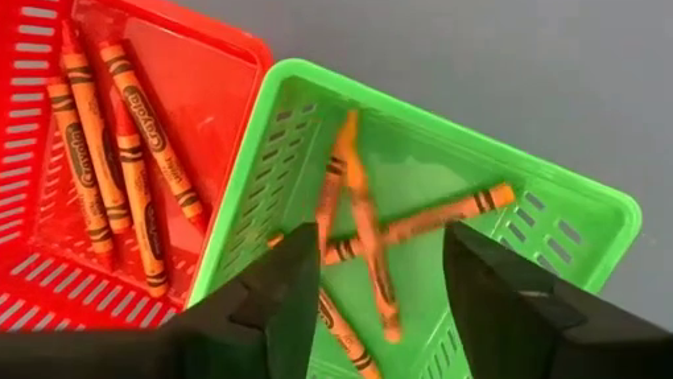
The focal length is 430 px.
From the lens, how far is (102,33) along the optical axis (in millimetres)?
175

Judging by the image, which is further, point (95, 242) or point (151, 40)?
point (95, 242)

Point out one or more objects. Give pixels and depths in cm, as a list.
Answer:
- red tray [44, 157]: 19.6 cm
- green tray [441, 197]: 17.7 cm

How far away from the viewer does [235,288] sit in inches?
2.72

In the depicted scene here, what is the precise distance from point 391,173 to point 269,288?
0.115 m

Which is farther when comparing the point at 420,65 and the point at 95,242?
the point at 95,242

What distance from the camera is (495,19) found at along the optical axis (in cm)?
15.5

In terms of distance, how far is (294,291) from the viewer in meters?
0.070

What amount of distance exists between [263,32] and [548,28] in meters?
0.109

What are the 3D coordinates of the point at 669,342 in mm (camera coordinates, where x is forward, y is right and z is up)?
(41, 32, -15)

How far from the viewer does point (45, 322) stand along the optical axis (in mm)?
185

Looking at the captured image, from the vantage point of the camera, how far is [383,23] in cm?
16.1

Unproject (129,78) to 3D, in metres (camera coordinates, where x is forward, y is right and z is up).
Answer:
(0.172, -0.083, 0.045)

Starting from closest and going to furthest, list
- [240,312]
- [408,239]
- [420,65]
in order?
[240,312] < [420,65] < [408,239]

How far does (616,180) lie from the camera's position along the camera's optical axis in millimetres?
168

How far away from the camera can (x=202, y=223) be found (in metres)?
0.192

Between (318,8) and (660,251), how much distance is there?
17.1 centimetres

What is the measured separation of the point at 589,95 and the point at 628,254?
70 millimetres
